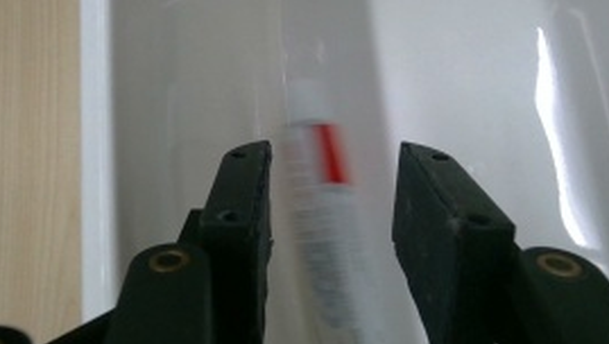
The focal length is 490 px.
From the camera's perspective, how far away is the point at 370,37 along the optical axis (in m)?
0.217

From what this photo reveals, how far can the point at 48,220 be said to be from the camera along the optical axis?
0.777 ft

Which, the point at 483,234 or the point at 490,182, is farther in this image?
the point at 490,182

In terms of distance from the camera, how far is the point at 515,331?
0.066 m

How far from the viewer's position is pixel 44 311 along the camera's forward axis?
0.230 meters

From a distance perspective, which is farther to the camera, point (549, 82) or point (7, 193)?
point (7, 193)

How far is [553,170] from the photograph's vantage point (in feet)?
0.643

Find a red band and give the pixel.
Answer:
[329,155]

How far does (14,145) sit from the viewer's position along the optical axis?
0.811 ft

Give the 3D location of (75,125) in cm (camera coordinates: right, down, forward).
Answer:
(-11.6, -2.4, 24.3)

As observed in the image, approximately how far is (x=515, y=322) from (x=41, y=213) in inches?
9.16

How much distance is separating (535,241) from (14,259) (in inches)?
9.24

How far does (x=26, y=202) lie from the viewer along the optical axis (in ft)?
0.790

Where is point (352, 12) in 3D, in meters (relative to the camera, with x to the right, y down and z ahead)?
(0.021, -0.072, 0.220)

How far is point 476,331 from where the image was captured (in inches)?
2.98

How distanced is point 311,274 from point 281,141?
58 mm

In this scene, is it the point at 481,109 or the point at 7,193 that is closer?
the point at 481,109

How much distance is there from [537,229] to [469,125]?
4.8 cm
